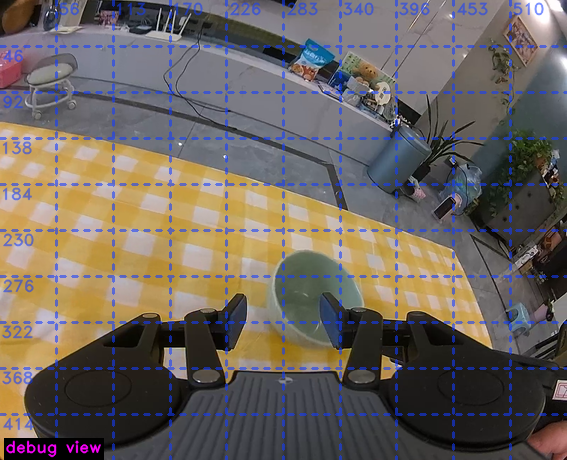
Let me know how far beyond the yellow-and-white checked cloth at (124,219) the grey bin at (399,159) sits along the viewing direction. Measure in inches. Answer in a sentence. Depth difference is 48.2 inches.
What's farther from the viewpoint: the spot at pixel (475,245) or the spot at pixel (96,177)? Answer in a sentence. The spot at pixel (475,245) is farther.
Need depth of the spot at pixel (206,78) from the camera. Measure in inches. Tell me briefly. 48.2 inches or so.
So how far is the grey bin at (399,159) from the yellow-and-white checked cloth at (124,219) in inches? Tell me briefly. Just about 62.0 inches.
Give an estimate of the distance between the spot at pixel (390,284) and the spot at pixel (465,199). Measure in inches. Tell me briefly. Around 85.0 inches, point to point.
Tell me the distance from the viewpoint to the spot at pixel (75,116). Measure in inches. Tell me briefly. Roughly 33.2 inches from the viewpoint.
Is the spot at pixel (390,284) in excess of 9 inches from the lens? yes
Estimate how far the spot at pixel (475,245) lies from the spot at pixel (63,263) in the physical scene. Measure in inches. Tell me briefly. Best guess: 105.6 inches.
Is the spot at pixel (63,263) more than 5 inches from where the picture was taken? yes
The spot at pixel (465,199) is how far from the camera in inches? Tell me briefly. 76.0 inches, roughly.
